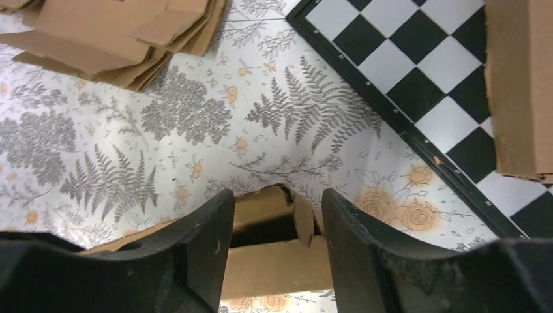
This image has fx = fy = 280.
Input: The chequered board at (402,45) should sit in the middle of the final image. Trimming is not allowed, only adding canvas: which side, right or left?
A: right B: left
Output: A
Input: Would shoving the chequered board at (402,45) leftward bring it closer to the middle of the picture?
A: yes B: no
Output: A
